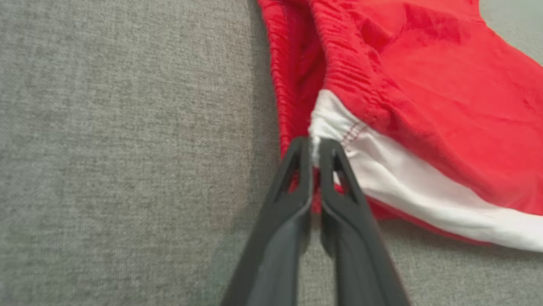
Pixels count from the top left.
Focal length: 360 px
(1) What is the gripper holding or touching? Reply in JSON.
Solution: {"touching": "red and white fabric"}
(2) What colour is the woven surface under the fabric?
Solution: The woven surface is grey.
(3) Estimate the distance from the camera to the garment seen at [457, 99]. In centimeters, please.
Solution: The depth is 20.4 cm.
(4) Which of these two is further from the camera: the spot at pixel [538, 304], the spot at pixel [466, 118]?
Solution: I think the spot at pixel [466, 118].
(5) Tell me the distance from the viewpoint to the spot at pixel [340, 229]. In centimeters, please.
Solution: Roughly 7.3 cm from the viewpoint.
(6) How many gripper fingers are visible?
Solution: There are two gripper fingers visible.
